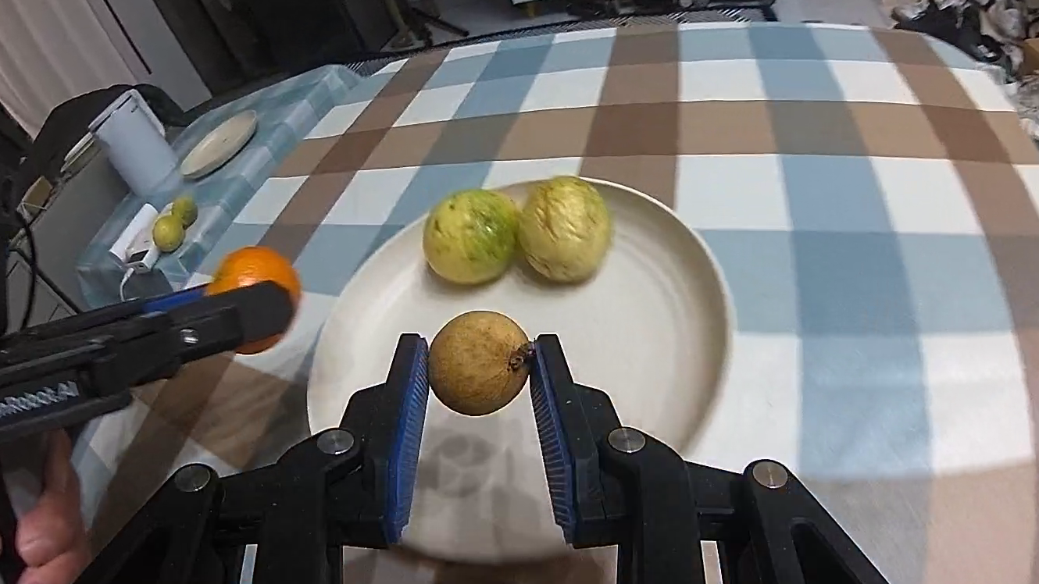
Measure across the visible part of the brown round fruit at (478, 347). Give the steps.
Actual span ≈ 2.8 cm
Endpoints: (478, 311), (478, 414)
Span in the image = 414 - 311 = 103 px
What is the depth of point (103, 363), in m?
0.091
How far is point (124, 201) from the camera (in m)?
0.991
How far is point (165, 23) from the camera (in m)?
2.279
